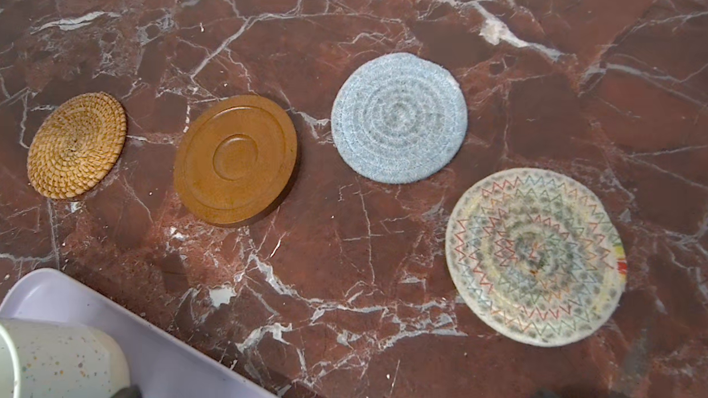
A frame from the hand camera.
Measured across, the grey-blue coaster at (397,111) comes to 10.6 centimetres.
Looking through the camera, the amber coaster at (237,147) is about 32.7 centimetres away.
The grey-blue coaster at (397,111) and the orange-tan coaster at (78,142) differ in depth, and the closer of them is the grey-blue coaster.
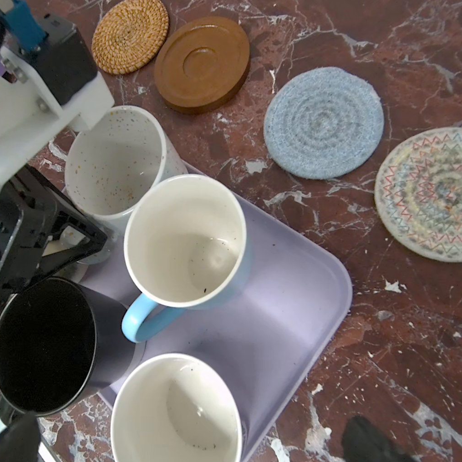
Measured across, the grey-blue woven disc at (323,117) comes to 10.7 centimetres.
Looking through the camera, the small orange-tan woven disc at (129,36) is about 39.0 centimetres away.
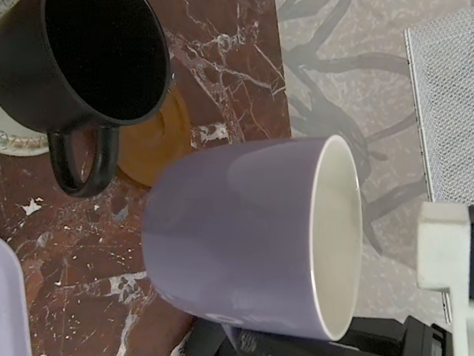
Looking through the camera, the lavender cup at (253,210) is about 17.7 centimetres away.
